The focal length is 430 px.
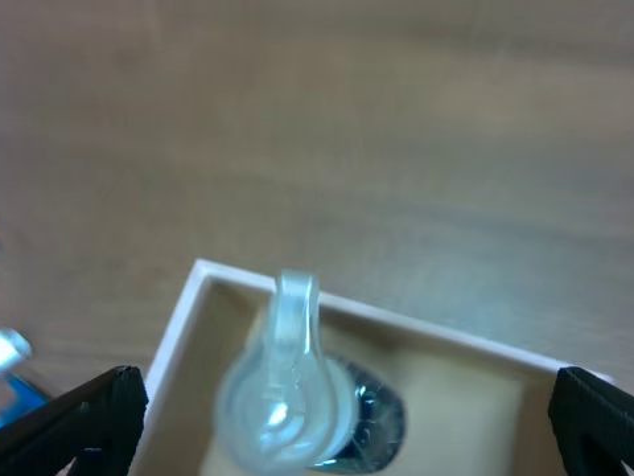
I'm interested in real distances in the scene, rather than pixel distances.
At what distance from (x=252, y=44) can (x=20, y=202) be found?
24.2cm

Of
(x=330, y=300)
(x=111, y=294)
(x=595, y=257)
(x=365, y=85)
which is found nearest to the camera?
(x=330, y=300)

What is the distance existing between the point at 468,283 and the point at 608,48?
0.239 meters

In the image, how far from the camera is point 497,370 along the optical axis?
26.6 centimetres

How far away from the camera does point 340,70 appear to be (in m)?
0.372

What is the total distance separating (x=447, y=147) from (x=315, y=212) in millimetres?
116

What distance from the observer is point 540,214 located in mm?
302

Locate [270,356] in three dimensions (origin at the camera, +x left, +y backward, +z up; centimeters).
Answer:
(1.4, -12.8, -3.5)

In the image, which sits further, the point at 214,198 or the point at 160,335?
the point at 214,198

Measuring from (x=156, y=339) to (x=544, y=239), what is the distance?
28.5 cm

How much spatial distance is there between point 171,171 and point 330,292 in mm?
170

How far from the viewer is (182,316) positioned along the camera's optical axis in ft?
0.679

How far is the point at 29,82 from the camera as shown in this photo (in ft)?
1.369

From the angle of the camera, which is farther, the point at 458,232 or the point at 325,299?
the point at 458,232

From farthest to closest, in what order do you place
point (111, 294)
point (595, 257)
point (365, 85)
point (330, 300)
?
point (365, 85)
point (111, 294)
point (595, 257)
point (330, 300)

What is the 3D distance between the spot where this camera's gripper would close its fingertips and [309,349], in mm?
34

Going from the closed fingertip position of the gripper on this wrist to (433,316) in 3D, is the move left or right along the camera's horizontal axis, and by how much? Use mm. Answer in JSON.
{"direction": "right", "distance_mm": 75}

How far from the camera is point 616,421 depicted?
0.069 metres

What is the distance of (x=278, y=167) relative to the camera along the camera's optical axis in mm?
347

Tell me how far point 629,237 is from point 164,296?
336 millimetres

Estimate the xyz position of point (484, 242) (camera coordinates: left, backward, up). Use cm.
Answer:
(-12.0, -30.1, -0.3)

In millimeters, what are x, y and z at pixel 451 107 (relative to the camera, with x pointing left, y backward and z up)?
(-110, -343, 106)

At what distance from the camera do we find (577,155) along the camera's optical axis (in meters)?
0.313

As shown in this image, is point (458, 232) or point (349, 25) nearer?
point (458, 232)

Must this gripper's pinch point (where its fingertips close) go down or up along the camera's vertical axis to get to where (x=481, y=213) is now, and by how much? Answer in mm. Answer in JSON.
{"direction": "up", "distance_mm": 52}

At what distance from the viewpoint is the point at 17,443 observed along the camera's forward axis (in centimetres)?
6.5

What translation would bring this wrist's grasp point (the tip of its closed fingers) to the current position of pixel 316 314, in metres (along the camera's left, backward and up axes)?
(0.005, -0.040, 0.011)
